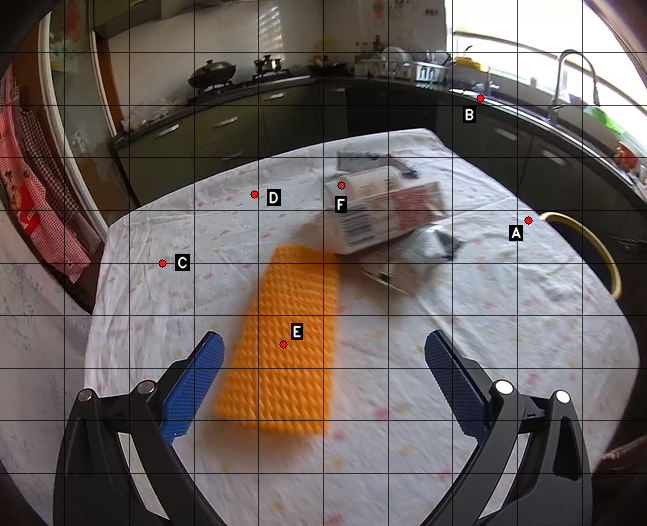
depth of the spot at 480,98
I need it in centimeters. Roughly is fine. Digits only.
65
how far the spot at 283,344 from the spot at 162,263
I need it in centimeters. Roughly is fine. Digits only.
20
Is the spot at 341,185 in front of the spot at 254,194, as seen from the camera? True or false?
True
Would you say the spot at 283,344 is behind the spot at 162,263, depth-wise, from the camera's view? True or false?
False
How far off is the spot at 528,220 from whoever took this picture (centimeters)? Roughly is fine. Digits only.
25
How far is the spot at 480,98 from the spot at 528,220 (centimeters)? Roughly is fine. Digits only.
79
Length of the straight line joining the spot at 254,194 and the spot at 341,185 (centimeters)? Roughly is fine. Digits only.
15
